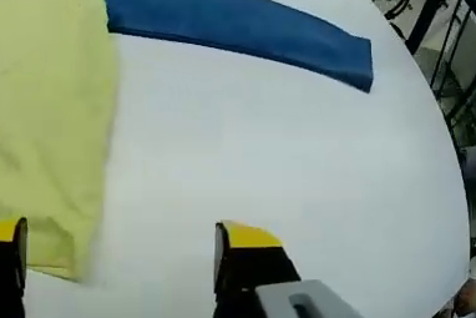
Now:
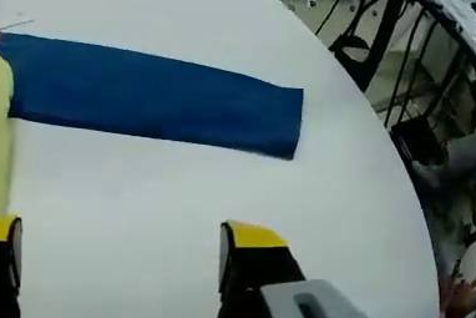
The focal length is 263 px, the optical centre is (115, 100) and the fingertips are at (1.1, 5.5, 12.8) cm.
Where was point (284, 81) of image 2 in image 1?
[353, 32]
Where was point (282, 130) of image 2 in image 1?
[360, 68]
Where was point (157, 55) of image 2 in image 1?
out of view
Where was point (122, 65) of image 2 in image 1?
out of view
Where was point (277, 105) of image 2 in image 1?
[351, 48]
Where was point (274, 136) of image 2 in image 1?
[355, 71]
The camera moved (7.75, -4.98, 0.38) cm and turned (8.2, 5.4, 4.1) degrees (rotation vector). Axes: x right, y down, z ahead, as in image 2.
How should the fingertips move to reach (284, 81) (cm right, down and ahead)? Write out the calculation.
In image 1: (353, 32)
Lens distortion: too large to triangulate
Depth ≈ 24.4 cm
Right of the camera ≈ 18.5 cm
Down from the camera ≈ -2.1 cm
Offset = (right, down, depth) - fingertips = (18.5, -2.1, 24.4) - (1.1, 5.5, 12.8) = (17.4, -7.6, 11.6) cm
Is that point where the fingertips would close? no
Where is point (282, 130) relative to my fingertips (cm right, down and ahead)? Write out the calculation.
In image 1: (360, 68)
Lens distortion: too large to triangulate
Depth ≈ 20.0 cm
Right of the camera ≈ 14.9 cm
Down from the camera ≈ 2.6 cm
Offset = (right, down, depth) - fingertips = (14.9, 2.6, 20.0) - (1.1, 5.5, 12.8) = (13.8, -2.9, 7.2) cm
Is that point where the fingertips would close? no
